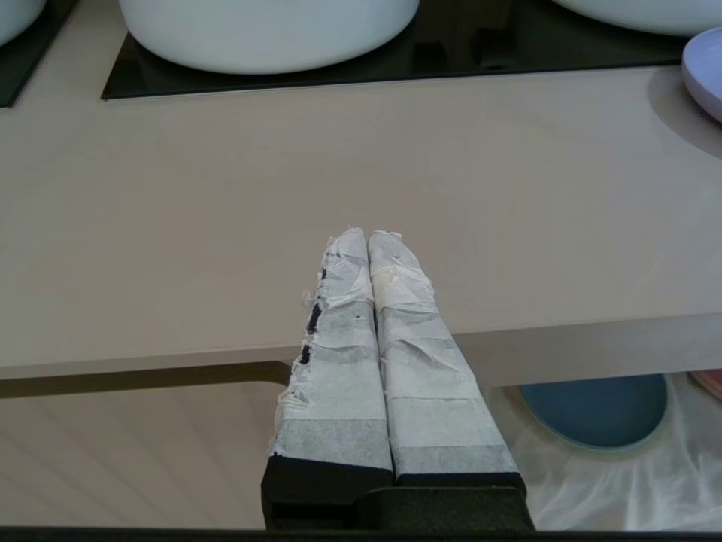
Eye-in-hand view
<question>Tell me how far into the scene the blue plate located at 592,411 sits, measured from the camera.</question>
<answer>26.8 in</answer>
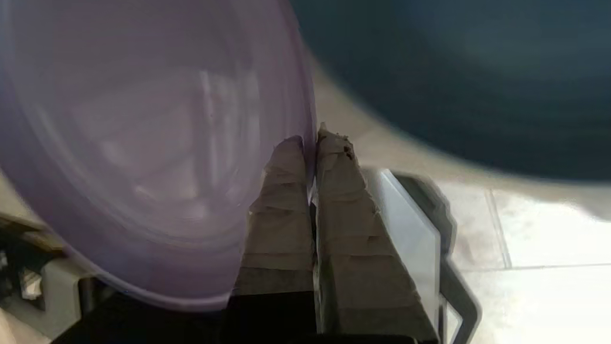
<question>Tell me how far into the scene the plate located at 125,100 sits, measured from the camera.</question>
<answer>7.6 in</answer>
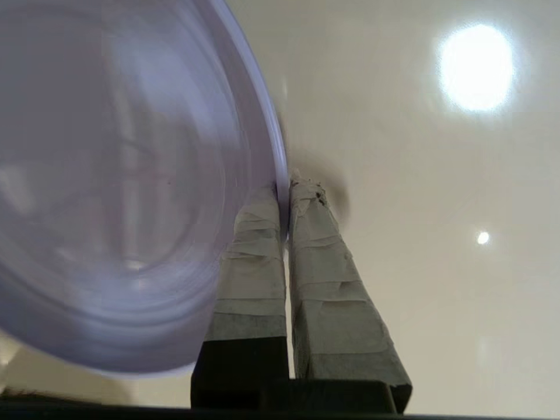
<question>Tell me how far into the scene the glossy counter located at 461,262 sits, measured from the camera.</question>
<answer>6.5 in</answer>
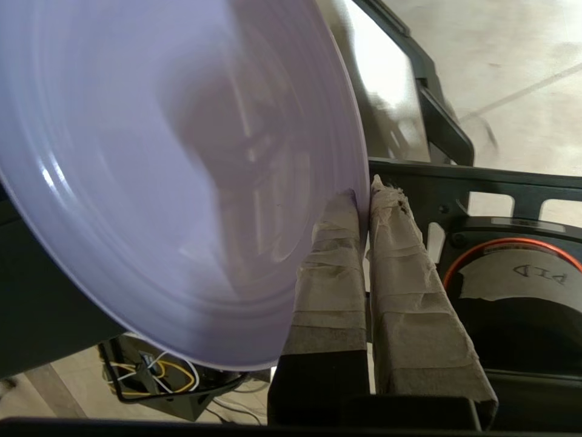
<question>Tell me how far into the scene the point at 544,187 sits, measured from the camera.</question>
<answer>8.8 in</answer>
